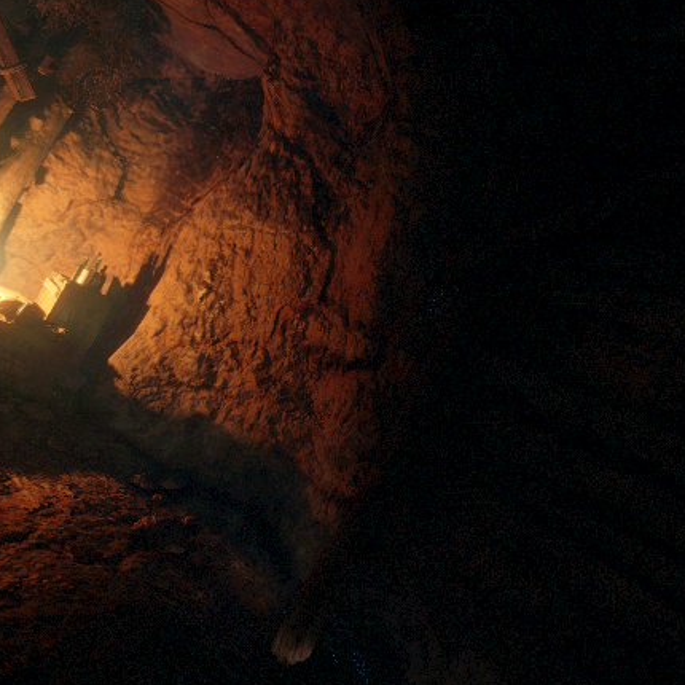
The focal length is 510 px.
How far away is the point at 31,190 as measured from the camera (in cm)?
705

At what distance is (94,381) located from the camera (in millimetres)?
5861

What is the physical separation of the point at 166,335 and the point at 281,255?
167cm

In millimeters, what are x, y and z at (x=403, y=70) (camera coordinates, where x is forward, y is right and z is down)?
(3879, 477, -2103)

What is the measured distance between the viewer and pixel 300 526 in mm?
4610

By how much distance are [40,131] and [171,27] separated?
2.17 meters

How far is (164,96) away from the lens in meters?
7.76

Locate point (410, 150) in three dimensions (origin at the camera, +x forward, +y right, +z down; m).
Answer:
(4.06, 0.55, -1.55)

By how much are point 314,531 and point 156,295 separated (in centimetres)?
390

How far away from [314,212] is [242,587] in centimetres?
338

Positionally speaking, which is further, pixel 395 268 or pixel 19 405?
pixel 19 405

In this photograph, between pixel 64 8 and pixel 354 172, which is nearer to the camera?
pixel 354 172

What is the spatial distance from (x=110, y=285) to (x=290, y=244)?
3733 mm

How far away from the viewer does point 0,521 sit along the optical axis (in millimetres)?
3537

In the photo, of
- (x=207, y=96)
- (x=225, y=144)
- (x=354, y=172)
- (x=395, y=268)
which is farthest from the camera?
(x=207, y=96)

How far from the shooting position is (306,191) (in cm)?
523

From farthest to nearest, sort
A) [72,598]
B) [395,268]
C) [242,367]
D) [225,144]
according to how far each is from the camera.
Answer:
[225,144]
[242,367]
[395,268]
[72,598]

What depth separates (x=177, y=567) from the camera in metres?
3.84

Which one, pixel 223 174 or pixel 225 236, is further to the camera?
pixel 223 174

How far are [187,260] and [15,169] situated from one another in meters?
2.23

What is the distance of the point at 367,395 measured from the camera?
13.9ft

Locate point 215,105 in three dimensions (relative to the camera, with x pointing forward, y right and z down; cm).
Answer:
(747, -179, -340)

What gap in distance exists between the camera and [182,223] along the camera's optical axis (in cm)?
708
